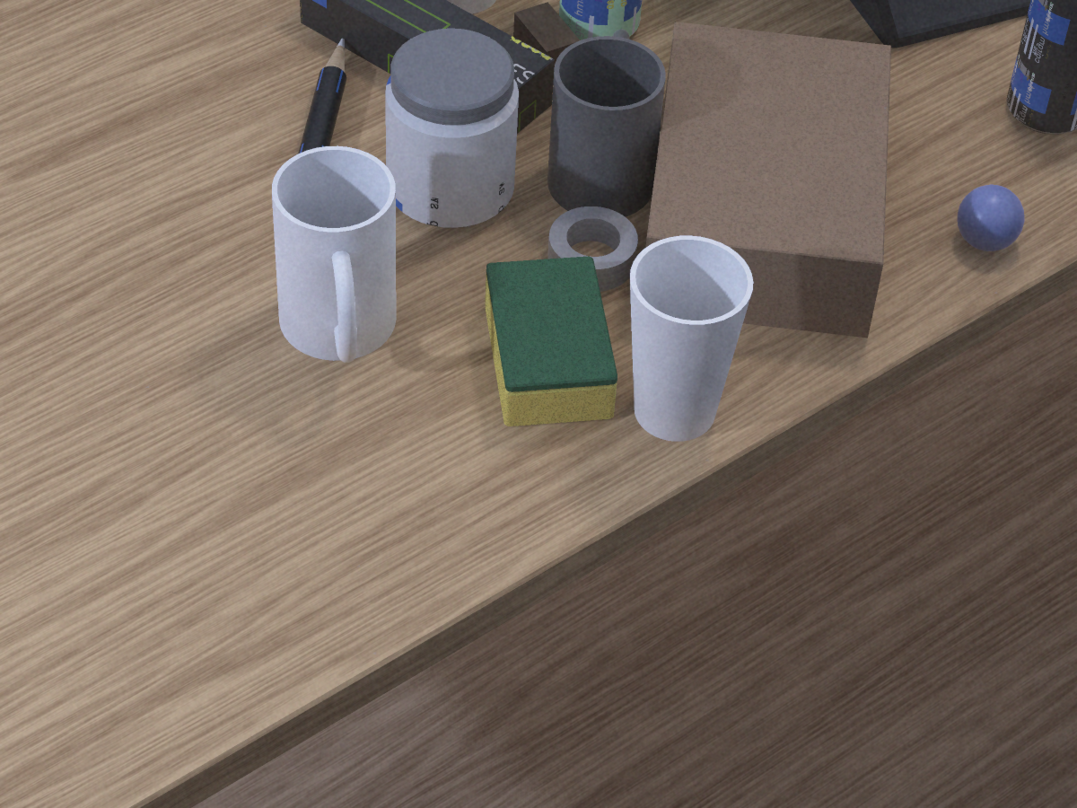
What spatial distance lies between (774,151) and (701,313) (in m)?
0.135

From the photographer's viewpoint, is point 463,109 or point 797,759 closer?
point 463,109

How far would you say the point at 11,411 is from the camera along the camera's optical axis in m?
1.341

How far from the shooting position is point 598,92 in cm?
146.5

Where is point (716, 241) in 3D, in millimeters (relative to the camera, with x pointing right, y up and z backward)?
(96, 87, -1301)

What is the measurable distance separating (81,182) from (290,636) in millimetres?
364

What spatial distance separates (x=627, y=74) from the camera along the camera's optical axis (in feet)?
4.759

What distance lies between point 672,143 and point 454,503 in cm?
26.3

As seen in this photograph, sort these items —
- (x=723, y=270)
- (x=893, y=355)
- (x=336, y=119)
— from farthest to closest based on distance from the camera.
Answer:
(x=336, y=119) → (x=893, y=355) → (x=723, y=270)

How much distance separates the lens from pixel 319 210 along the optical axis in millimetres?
1373

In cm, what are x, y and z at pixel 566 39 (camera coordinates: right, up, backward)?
(1.8, 23.2, -153.5)

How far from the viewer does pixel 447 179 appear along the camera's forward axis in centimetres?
141.2

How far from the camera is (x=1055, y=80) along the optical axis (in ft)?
4.886

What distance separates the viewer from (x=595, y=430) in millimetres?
1349

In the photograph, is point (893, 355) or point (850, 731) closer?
point (893, 355)

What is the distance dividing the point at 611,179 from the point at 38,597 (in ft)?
1.387

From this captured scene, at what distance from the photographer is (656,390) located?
1.314 meters

